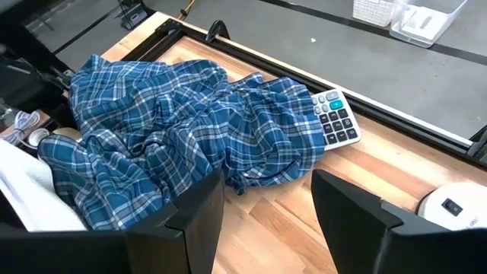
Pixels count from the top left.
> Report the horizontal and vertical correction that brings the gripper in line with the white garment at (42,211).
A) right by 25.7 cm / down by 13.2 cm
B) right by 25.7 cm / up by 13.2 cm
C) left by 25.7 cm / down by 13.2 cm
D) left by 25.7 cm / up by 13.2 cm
C) left by 25.7 cm / down by 13.2 cm
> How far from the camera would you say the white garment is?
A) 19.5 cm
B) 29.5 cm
B) 29.5 cm
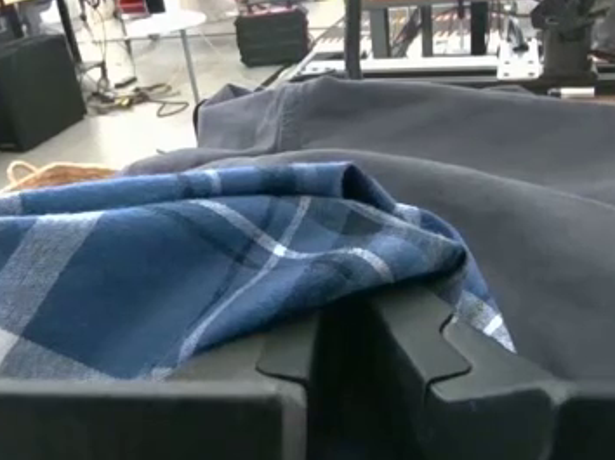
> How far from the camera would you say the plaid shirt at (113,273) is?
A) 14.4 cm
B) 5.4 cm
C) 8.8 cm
C) 8.8 cm
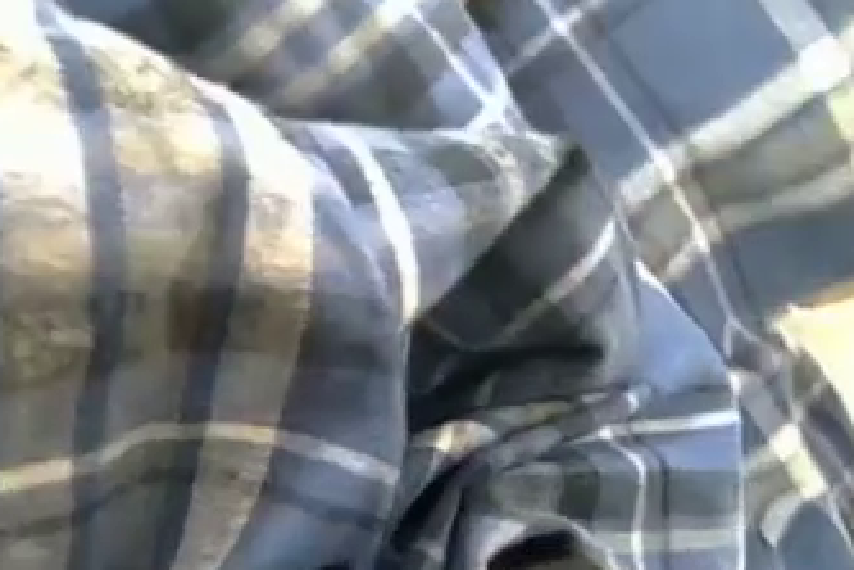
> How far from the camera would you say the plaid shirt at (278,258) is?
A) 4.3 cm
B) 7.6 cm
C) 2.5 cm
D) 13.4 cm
B) 7.6 cm
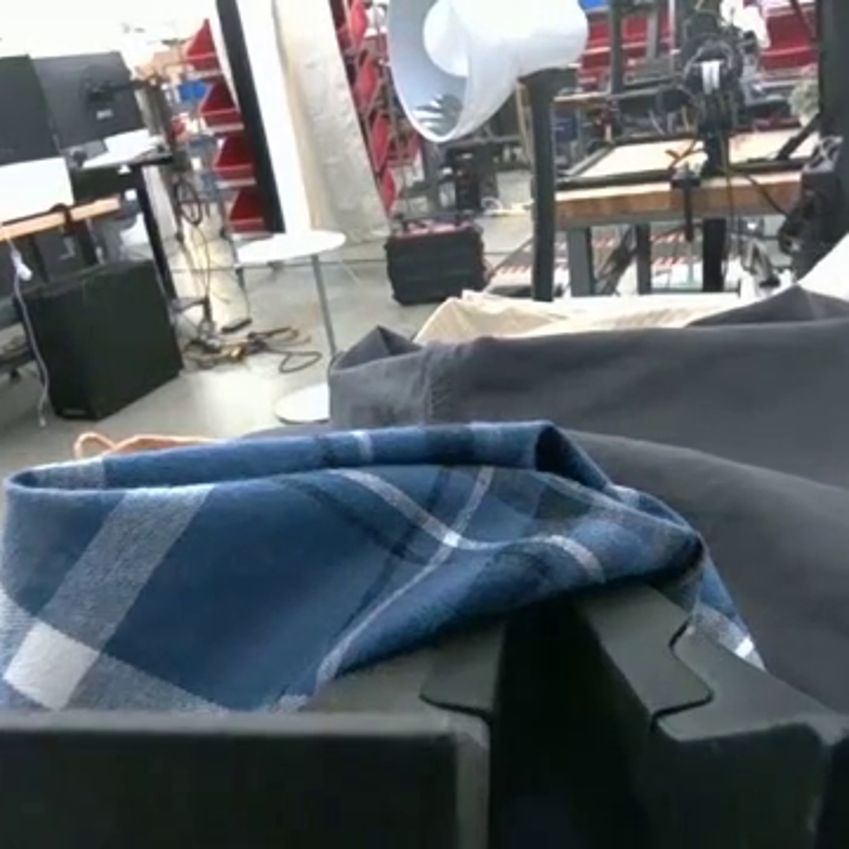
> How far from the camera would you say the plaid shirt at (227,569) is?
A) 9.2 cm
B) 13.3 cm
A) 9.2 cm
